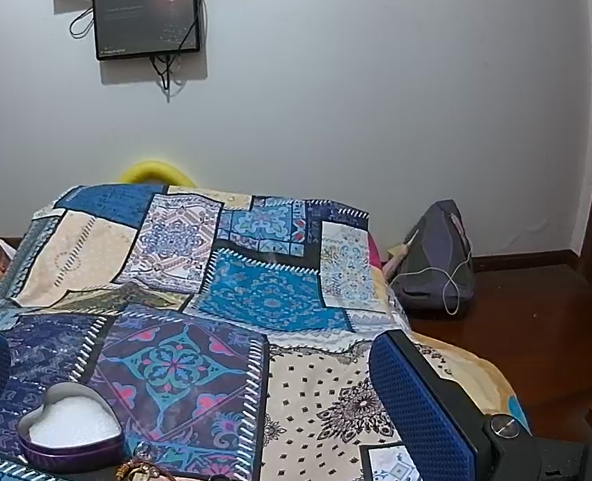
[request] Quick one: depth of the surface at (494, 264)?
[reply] approximately 1.98 m
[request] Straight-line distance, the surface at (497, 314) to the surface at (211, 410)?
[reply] approximately 1.57 m
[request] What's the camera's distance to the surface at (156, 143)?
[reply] approximately 1.59 m
